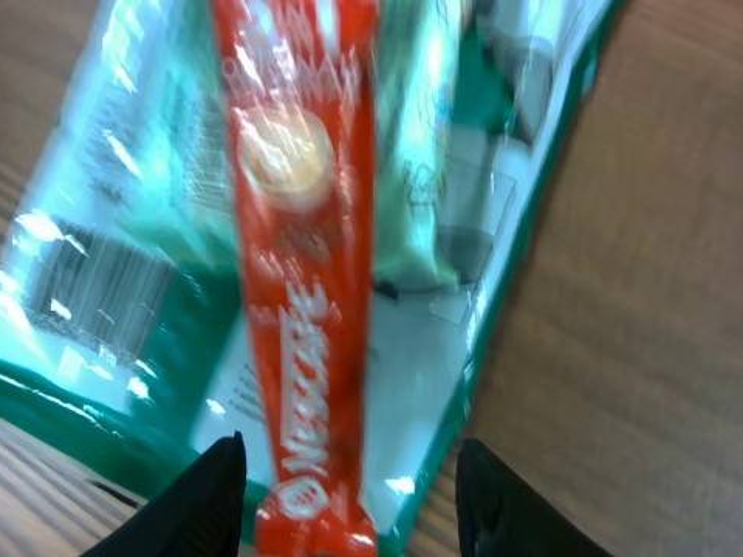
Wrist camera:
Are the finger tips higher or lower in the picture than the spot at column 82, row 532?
Higher.
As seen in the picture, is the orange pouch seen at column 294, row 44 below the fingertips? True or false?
False.
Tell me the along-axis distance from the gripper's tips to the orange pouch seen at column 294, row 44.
About 2.5 cm.
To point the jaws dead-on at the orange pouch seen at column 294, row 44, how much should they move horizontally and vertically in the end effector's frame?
Left: 1.0 cm, up: 7.2 cm.
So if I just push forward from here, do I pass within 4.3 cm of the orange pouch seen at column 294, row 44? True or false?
False.
